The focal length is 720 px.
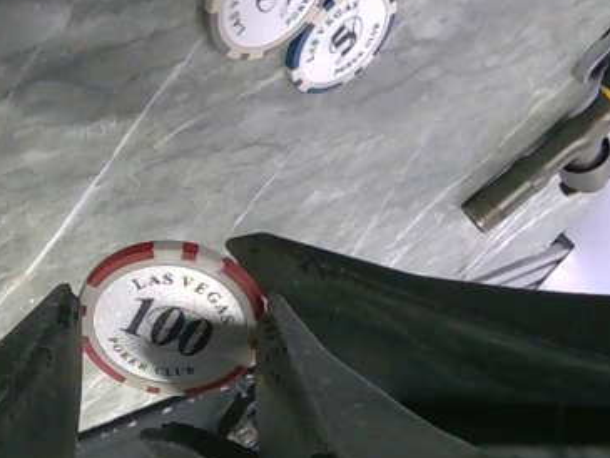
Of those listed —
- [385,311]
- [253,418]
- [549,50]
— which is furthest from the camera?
[253,418]

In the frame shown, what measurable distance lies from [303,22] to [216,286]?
9.3 cm

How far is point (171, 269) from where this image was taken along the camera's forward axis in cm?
13.9

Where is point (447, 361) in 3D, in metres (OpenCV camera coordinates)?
(0.032, 0.031, 0.174)

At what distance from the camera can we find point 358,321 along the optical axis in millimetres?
171

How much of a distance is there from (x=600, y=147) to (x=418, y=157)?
0.138 m

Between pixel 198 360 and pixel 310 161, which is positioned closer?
pixel 198 360

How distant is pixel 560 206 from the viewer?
55.3cm

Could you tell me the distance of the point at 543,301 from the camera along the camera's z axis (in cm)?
17.5

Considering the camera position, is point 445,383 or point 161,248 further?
point 445,383

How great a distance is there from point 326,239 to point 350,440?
0.837 feet

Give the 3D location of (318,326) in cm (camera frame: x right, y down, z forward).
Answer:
(0.3, 2.3, 17.4)

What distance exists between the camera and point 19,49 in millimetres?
150

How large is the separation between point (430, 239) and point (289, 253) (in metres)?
0.264

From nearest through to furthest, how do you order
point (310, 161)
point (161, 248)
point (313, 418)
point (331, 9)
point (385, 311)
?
point (313, 418)
point (161, 248)
point (385, 311)
point (331, 9)
point (310, 161)

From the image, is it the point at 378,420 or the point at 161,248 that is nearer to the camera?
the point at 378,420

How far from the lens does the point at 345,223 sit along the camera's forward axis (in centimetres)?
32.8

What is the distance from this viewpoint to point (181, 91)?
7.65 inches

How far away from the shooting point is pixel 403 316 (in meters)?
0.168

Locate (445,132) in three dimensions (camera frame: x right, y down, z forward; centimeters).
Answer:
(6.0, -4.2, 32.5)

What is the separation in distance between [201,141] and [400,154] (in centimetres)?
12.0

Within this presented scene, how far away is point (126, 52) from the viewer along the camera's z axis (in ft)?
0.562

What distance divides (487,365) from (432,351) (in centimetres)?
1.2
